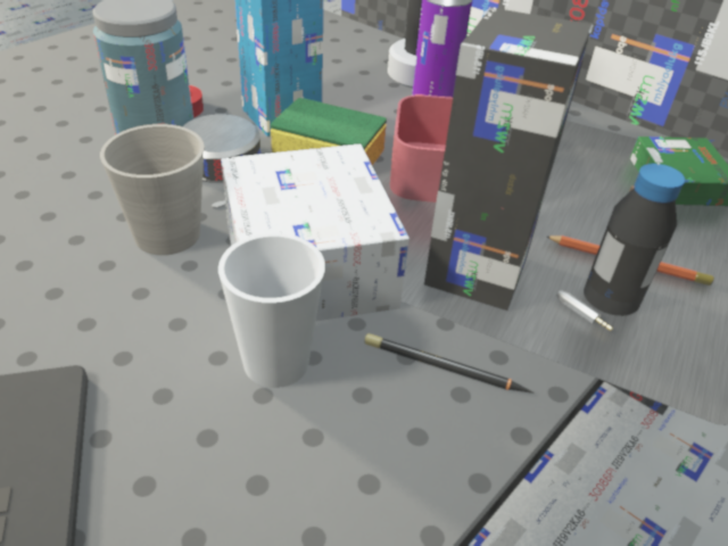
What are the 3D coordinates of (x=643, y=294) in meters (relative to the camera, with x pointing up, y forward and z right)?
(-0.017, 0.540, 0.220)

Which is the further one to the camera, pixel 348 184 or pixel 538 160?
pixel 348 184

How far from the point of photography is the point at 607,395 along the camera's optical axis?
1.343 m

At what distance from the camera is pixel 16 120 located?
29.03 inches

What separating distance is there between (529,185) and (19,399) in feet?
1.237

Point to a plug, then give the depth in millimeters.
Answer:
(581, 308), 542 millimeters

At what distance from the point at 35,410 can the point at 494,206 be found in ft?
1.139

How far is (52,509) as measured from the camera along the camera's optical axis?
1.251ft

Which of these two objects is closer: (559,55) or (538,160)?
(559,55)

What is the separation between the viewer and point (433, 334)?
0.523 meters

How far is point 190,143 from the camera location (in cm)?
56.7

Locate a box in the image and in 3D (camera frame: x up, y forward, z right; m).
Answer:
(501,149), at (0.084, 0.462, 0.093)

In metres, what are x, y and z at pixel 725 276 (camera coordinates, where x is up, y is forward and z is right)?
(-0.003, 0.596, 0.312)

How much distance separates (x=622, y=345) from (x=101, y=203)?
478 mm

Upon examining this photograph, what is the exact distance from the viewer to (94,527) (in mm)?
387

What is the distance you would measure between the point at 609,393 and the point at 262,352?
42.34 inches

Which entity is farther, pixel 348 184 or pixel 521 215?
pixel 348 184

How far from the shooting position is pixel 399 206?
649 mm

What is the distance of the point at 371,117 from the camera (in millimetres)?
698

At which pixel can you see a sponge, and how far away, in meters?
[327,129], 0.675 meters
